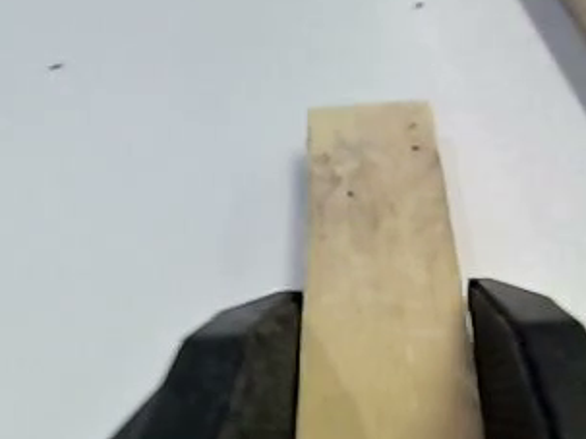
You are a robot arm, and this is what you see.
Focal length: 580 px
[request] How far does the point at [49, 84] lie from the point of view of this shot? Tell me briefly.
[reply] The camera depth at the point at [49, 84] is 16.8 centimeters.
[request] How far does the point at [190, 374] lie from the point of view of this shot? Tell me briefly.
[reply] The camera depth at the point at [190, 374] is 6.9 centimeters.
[request] How far does the point at [254, 321] lie from the point of view of this shot? Tell me briefly.
[reply] The camera depth at the point at [254, 321] is 7.9 centimeters.
[request] How far does the point at [376, 84] lie from the point of view of this shot? Tell me briefly.
[reply] The camera depth at the point at [376, 84] is 15.3 centimeters.
[request] How far does the point at [281, 279] lie from the point of view of this shot? Tell me briefly.
[reply] The camera depth at the point at [281, 279] is 11.7 centimeters.
